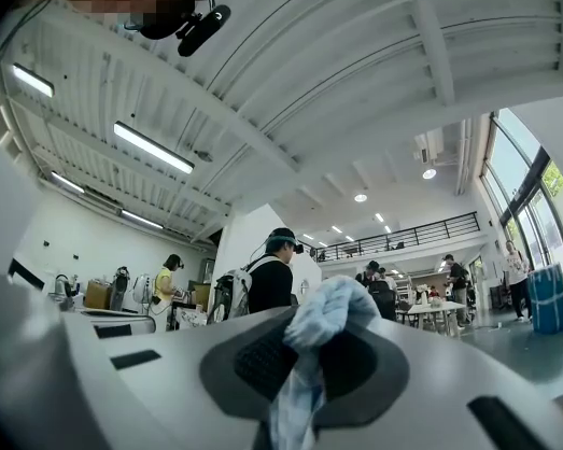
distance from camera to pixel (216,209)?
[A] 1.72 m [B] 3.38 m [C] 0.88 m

[B]

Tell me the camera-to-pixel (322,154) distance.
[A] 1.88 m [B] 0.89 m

[A]

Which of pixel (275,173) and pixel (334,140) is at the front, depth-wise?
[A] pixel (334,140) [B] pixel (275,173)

[A]

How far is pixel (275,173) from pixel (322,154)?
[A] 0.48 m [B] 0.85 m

[B]

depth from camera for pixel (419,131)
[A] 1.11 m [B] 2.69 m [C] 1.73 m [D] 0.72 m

[A]

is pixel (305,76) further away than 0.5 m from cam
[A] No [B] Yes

[B]

